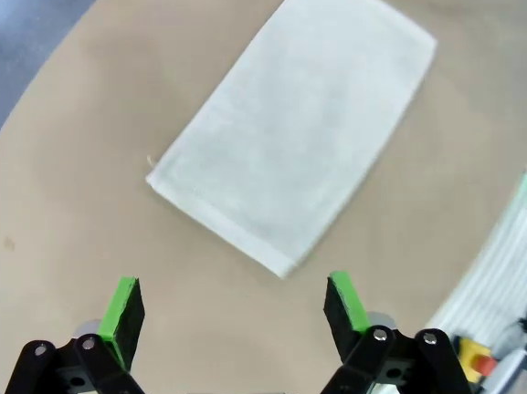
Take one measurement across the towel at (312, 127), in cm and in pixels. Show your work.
Actual span ≈ 18.7 cm
Edge pixels: (232, 68), (368, 169)
Apparent span = √((368 − 232)² + (169 − 68)²) = 169 px
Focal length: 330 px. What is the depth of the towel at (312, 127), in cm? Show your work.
Depth = focal length × actual span ÷ apparent span = 330 × 18.7 ÷ 169 = 36.5 cm
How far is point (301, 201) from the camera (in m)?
0.353
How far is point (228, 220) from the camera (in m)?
0.354
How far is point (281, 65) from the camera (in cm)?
34.3
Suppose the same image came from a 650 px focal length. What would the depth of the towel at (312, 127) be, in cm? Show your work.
Depth = focal length × actual span ÷ apparent span = 650 × 18.7 ÷ 169 = 71.9 cm
